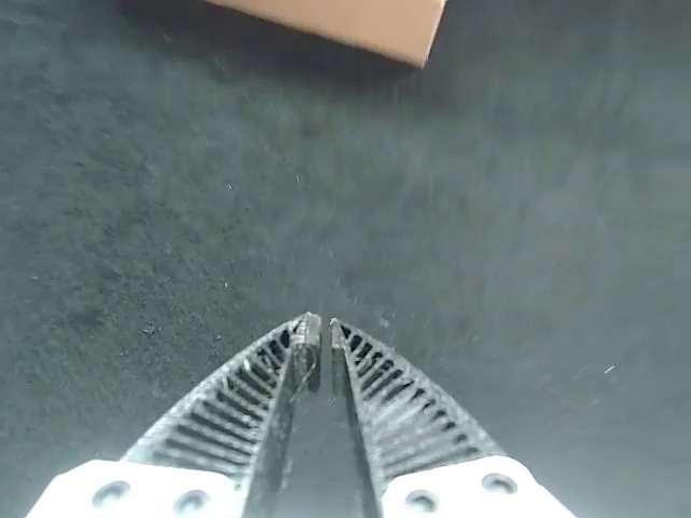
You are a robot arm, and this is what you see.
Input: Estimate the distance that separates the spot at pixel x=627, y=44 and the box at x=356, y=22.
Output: Approximately 14.2 cm
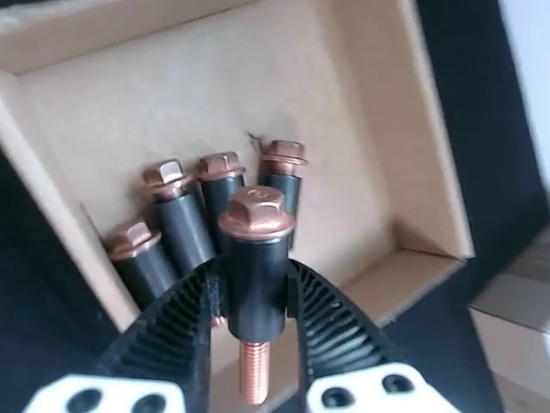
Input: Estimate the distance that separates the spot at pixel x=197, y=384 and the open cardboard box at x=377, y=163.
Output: Approximately 18.1 cm
